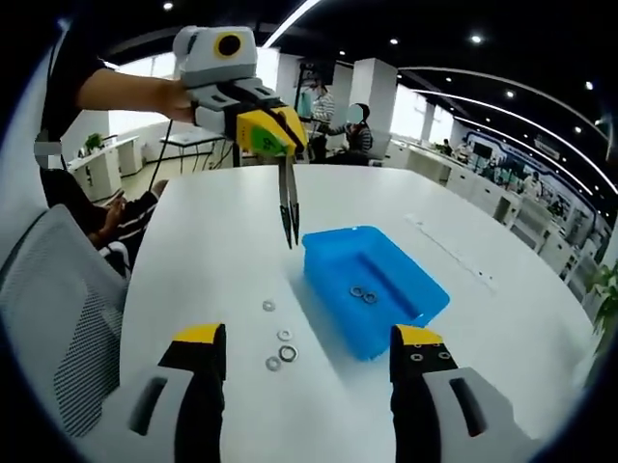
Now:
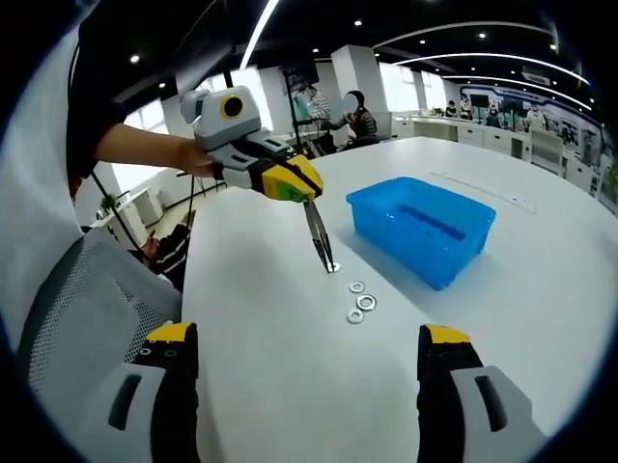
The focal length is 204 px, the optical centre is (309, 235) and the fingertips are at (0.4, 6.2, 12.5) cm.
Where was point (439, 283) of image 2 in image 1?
[365, 354]
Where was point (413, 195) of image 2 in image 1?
[374, 248]
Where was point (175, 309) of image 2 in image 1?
[119, 297]
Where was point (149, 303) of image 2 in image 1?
[97, 288]
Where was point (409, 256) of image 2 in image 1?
[344, 321]
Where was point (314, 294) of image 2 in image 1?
[244, 330]
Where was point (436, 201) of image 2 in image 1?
[395, 263]
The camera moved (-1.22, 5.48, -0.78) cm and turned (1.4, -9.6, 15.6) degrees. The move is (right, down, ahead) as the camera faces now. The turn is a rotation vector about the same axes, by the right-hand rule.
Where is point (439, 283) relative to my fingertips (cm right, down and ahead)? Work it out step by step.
Same point in image 1: (365, 354)
Lens distortion: too large to triangulate
Estimated depth ~ 16.0 cm
Right of the camera ~ 12.2 cm
Down from the camera ~ 4.5 cm
From the fingertips = (right, down, depth) - fingertips = (12.2, 4.5, 16.0) - (0.4, 6.2, 12.5) = (11.8, -1.7, 3.5) cm
Is that point where the fingertips would close? no
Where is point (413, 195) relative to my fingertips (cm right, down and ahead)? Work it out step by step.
Same point in image 1: (374, 248)
Lens distortion: too large to triangulate
Estimated depth ~ 28.5 cm
Right of the camera ~ 16.2 cm
Down from the camera ~ -6.3 cm
From the fingertips = (right, down, depth) - fingertips = (16.2, -6.3, 28.5) - (0.4, 6.2, 12.5) = (15.8, -12.5, 16.0) cm
Is that point where the fingertips would close? no
